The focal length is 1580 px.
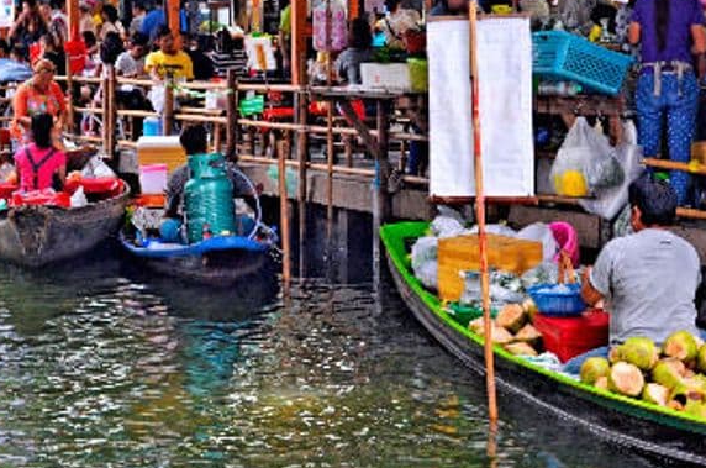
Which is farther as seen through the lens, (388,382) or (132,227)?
(132,227)

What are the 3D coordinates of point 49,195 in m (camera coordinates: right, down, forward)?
(-3.07, -0.39, 16.02)

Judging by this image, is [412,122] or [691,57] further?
[412,122]

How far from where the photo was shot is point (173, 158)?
17.5 meters

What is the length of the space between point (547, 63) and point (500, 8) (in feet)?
2.77

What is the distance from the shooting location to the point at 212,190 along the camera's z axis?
15126 mm

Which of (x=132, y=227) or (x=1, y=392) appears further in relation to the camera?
(x=132, y=227)

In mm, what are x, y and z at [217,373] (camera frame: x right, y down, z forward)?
(-963, 991, 11330)

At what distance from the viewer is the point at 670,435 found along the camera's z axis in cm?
809

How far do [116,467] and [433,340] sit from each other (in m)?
3.38

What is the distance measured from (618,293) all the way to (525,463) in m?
1.11

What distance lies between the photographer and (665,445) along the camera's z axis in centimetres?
814

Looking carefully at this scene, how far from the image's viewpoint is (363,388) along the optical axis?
34.8ft

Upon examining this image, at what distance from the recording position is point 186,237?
598 inches

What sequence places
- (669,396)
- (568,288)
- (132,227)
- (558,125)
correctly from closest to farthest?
(669,396), (568,288), (558,125), (132,227)

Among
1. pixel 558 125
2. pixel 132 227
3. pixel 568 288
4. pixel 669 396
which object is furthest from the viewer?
pixel 132 227

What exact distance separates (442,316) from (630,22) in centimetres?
267

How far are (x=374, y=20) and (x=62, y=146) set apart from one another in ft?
24.2

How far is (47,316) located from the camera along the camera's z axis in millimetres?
13671

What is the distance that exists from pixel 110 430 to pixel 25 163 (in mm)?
7204

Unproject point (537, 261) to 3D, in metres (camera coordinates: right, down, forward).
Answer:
(1.34, 0.20, 11.48)

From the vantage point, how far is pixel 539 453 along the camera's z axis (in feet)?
28.9

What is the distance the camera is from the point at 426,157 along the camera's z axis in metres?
14.4
